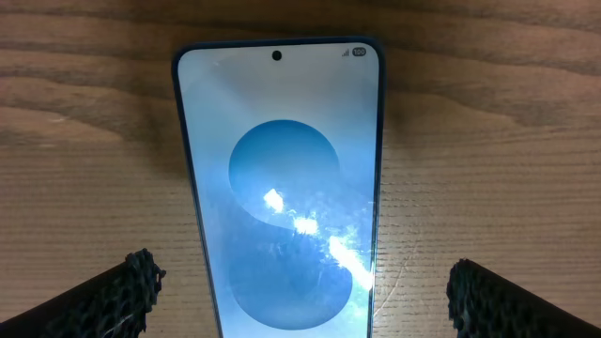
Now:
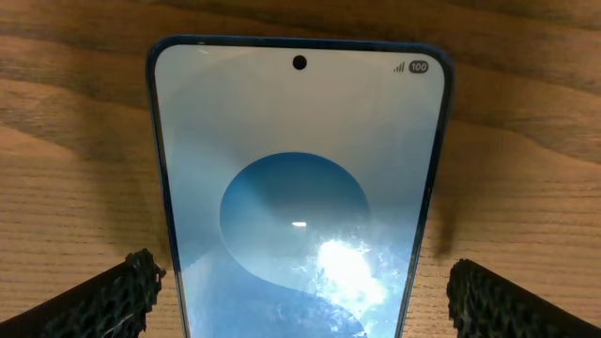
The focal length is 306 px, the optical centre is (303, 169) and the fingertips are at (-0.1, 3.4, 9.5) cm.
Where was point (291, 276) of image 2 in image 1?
[286, 218]
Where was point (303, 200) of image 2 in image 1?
[289, 156]
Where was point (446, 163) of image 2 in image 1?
[393, 123]
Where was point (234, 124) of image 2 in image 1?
[235, 103]
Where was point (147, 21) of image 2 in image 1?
[171, 36]
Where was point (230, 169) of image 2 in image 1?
[234, 136]
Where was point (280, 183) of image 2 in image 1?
[270, 144]
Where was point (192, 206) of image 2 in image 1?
[207, 165]
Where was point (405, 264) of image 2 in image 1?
[370, 204]
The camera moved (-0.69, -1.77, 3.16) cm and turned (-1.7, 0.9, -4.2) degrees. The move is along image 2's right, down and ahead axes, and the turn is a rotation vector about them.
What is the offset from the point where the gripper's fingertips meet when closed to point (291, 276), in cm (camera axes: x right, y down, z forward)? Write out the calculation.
Match in image 1: (286, 218)
Lens distortion: small
Without the rotation = (286, 218) rotated by (1.7, -0.9, 4.2) degrees = (278, 207)
Shift in y = 207 − 276 = -69 px
Pixels from centre = 207 − 169 = 38 px
Depth = (focal length × move down − pixels from centre × move ahead) / shift = (306 × (-1.77) − 38 × 3.16) / (-69) = (-541.62 − 120.08) / (-69) = -661.7 / (-69) = 9.6 cm
Right of the camera = (x − centre x) × depth / focal length = (291 − 303) × 9.6 / 306 = -0.4 cm
Down from the camera = (y − centre y) × depth / focal length = (276 − 169) × 9.6 / 306 = 3.4 cm
Offset = (right, down, depth) − fingertips = (-0.4, 3.4, 9.6) − (-0.1, 3.4, 9.5) = (-0.3, 0.0, 0.1) cm
Would the fingertips close on that exact spot? yes
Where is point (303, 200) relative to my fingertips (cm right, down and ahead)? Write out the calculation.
Match in image 1: (289, 156)
Lens distortion: small
Without the rotation = (289, 156) rotated by (1.7, -0.9, 4.2) degrees = (285, 146)
Shift in y = 146 − 200 = -54 px
Pixels from centre = 146 − 169 = -23 px
Depth = (focal length × move down − pixels from centre × move ahead) / shift = (306 × (-1.77) − (-23) × 3.16) / (-54) = (-541.62 − (-72.68)) / (-54) = -468.94 / (-54) = 8.7 cm
Right of the camera = (x − centre x) × depth / focal length = (303 − 303) × 8.7 / 306 = 0.0 cm
Down from the camera = (y − centre y) × depth / focal length = (200 − 169) × 8.7 / 306 = 0.9 cm
Offset = (right, down, depth) − fingertips = (0.0, 0.9, 8.7) − (-0.1, 3.4, 9.5) = (0.1, -2.5, -0.8) cm
Would the fingertips close on that exact spot? no
